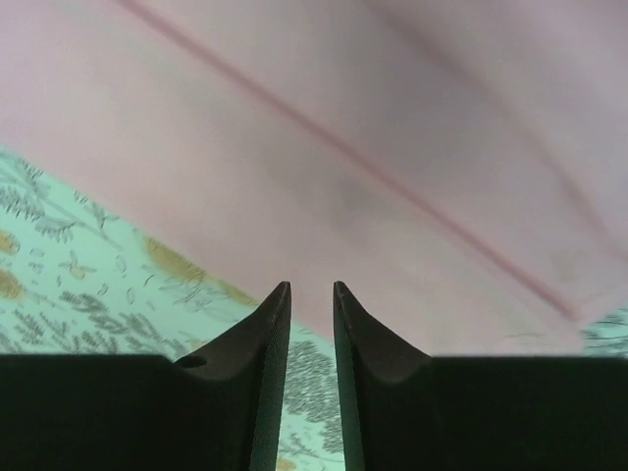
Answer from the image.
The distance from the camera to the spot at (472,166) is 16.2 centimeters.
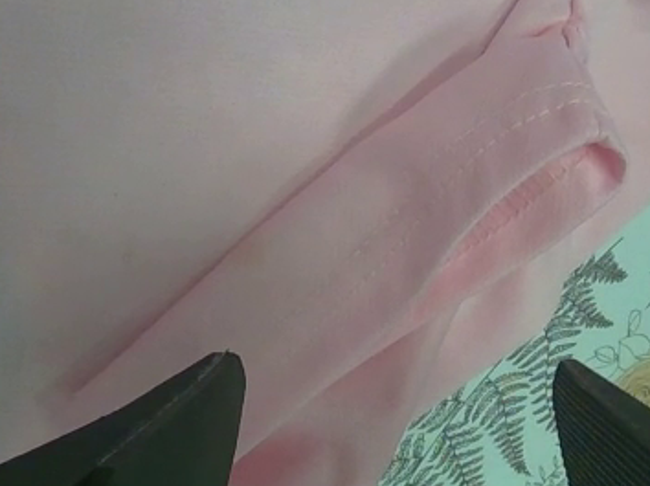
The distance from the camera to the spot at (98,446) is 9.6 centimeters.
